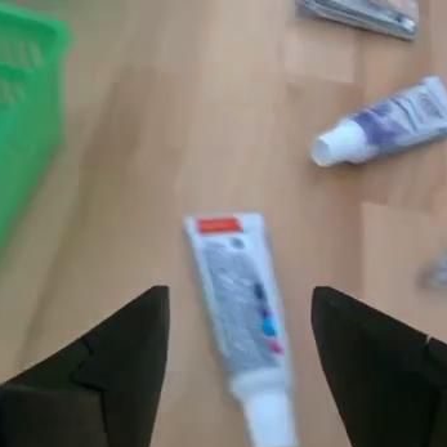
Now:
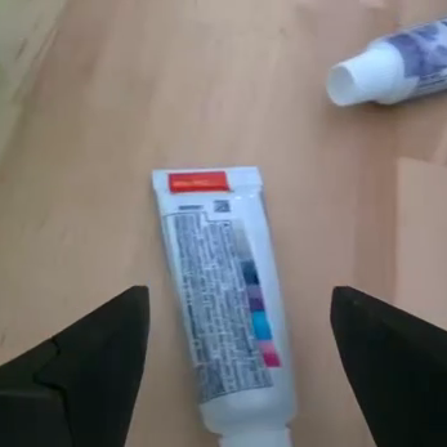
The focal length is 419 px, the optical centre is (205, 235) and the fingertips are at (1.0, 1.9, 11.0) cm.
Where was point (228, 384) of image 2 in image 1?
[247, 365]
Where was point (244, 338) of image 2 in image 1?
[257, 336]
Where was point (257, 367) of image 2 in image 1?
[266, 354]
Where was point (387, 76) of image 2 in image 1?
[353, 144]
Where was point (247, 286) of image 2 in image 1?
[258, 300]
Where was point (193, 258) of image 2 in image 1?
[220, 281]
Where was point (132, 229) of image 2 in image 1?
[173, 262]
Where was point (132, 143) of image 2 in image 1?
[168, 197]
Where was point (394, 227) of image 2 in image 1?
[361, 254]
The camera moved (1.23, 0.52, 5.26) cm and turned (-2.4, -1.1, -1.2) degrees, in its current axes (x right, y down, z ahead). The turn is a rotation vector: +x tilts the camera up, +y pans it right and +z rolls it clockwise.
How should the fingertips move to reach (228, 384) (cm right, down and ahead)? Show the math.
Match in image 1: (247, 365)
Lens distortion: small
Corrected for the turn = (247, 365) rotated by (2.4, 1.1, 1.2) degrees = (252, 347)
Shift in y = 347 - 384 = -37 px
Pixels from centre = 347 - 235 = 112 px
Depth = (focal length * move down - pixels from centre * move ahead) / shift = (419 * 0.52 - 112 * 5.26) / (-37) = (217.88 - 589.12) / (-37) = -371.24 / (-37) = 10.0 cm
Right of the camera = (x - centre x) * depth / focal length = (228 - 205) * 10.0 / 419 = 0.5 cm
Down from the camera = (y - centre y) * depth / focal length = (384 - 235) * 10.0 / 419 = 3.6 cm
Offset = (right, down, depth) - fingertips = (0.5, 3.6, 10.0) - (1.0, 1.9, 11.0) = (-0.5, 1.7, -1.0) cm
If I closed now, would that point be between the fingertips? maybe
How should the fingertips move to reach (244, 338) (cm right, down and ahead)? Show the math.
Match in image 1: (257, 336)
Lens distortion: small
Corrected for the turn = (257, 336) rotated by (2.4, 1.1, 1.2) degrees = (263, 319)
Shift in x = 263 - 244 = 19 px
Pixels from centre = 263 - 205 = 58 px
Depth = (focal length * move right - pixels from centre * move ahead) / shift = (419 * 1.23 - 58 * 5.26) / 19 = (515.37 - 305.08) / 19 = 210.29 / 19 = 11.1 cm
Right of the camera = (x - centre x) * depth / focal length = (244 - 205) * 11.1 / 419 = 1.0 cm
Down from the camera = (y - centre y) * depth / focal length = (338 - 235) * 11.1 / 419 = 2.7 cm
Offset = (right, down, depth) - fingertips = (1.0, 2.7, 11.1) - (1.0, 1.9, 11.0) = (0.0, 0.8, 0.1) cm
If I closed now, would that point be between the fingertips? yes
